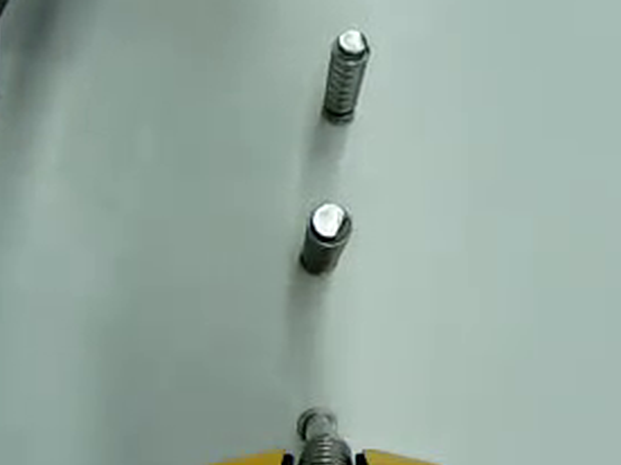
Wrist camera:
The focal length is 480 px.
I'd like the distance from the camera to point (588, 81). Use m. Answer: 0.256m
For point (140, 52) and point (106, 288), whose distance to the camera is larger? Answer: point (140, 52)
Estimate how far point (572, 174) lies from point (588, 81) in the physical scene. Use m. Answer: 0.073m
